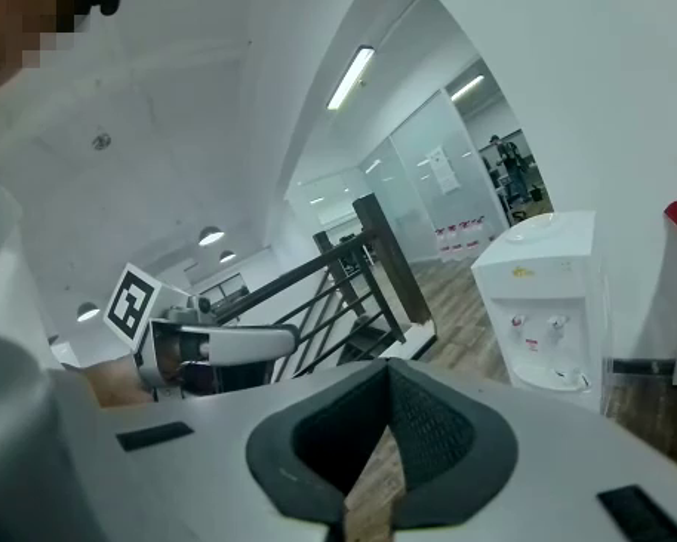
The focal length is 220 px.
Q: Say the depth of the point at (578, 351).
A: around 34.2 centimetres
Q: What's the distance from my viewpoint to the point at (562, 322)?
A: around 34.3 centimetres
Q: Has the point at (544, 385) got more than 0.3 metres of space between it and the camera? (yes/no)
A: yes
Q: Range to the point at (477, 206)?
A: around 263.5 centimetres
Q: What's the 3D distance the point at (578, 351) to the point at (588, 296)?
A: around 19.0 centimetres
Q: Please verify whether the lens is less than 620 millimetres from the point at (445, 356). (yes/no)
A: no
